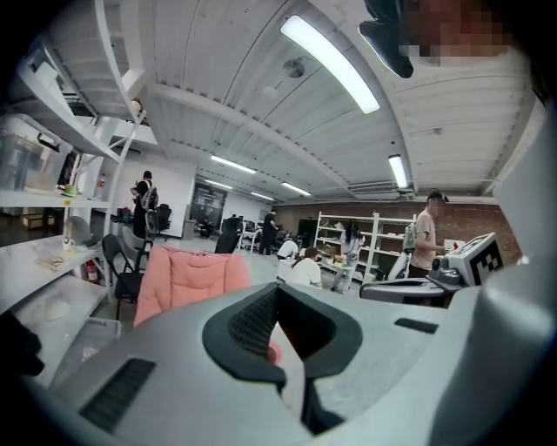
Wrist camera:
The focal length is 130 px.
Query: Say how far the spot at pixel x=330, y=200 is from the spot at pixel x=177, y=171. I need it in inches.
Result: 220.9 inches
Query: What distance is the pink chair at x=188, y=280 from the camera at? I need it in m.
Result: 0.675 meters
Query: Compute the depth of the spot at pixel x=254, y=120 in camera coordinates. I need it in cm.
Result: 192.7 centimeters
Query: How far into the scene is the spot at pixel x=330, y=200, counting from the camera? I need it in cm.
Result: 484.1 centimeters
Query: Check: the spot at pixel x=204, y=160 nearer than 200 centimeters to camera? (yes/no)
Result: no
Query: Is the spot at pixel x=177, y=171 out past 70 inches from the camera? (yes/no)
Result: yes
